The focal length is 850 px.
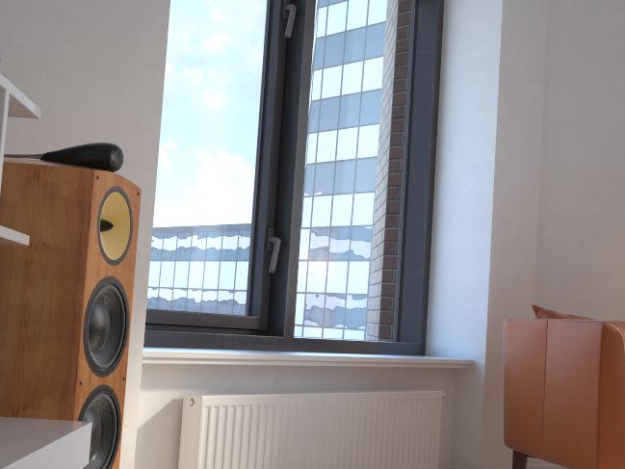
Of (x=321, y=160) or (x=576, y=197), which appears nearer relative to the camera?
(x=321, y=160)

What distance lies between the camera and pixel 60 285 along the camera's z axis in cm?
175

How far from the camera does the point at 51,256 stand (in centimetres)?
176

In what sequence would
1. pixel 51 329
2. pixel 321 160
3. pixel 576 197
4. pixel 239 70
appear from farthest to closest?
pixel 576 197 > pixel 321 160 > pixel 239 70 > pixel 51 329

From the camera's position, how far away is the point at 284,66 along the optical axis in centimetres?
365

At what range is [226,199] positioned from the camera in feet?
11.3

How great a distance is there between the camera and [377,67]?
420 centimetres

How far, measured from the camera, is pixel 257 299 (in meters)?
3.51

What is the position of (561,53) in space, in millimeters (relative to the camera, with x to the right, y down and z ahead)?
(1299, -941, 4484)

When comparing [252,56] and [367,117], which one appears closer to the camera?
[252,56]

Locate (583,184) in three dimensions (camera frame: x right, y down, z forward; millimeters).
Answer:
(1394, -257, 4415)

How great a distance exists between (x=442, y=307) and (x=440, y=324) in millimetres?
81

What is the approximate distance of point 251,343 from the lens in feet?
11.0

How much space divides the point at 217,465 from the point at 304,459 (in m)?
0.43

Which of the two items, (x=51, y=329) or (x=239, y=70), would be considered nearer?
(x=51, y=329)

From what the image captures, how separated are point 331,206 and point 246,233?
553mm

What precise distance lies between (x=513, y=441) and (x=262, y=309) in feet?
3.86

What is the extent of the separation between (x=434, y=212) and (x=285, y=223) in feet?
3.36

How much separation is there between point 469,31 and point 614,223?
1236 mm

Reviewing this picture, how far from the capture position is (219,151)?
343 centimetres

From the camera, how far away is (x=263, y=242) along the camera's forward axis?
353cm

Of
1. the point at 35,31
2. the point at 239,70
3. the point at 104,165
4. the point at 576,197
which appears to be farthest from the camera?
the point at 576,197

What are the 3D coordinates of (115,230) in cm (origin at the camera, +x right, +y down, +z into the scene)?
(-44, -1, 192)
